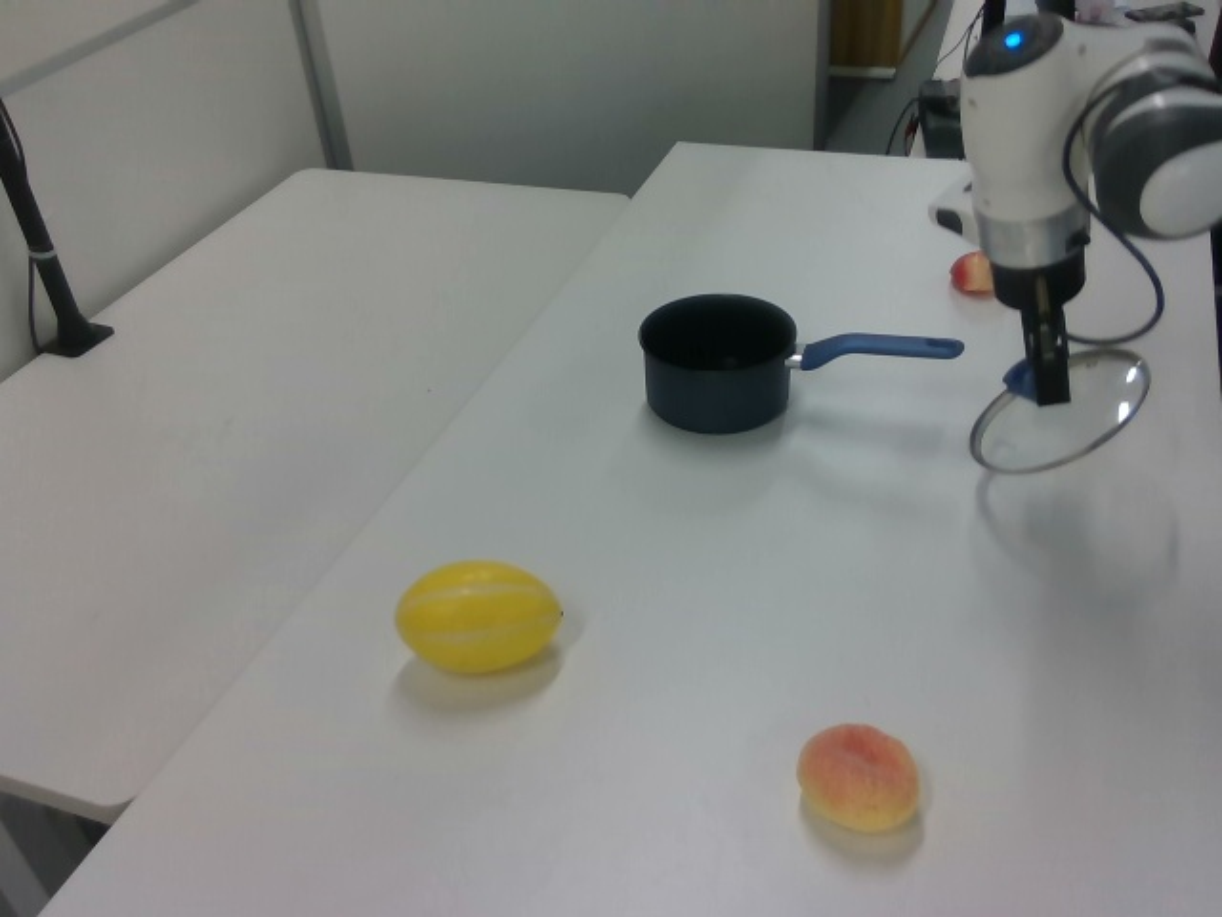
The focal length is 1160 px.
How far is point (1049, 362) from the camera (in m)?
0.978
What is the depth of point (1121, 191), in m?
0.795
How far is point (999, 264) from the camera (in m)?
0.967
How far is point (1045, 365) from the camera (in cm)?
98.2
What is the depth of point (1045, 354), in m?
0.975
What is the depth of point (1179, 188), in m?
0.772
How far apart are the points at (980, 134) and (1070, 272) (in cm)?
16.1
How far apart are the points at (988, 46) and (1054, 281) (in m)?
0.206
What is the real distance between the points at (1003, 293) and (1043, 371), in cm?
7.5
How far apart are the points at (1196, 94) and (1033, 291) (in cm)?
21.3
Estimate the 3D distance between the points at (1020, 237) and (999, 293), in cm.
8.1
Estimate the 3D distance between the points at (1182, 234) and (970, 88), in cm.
18.1
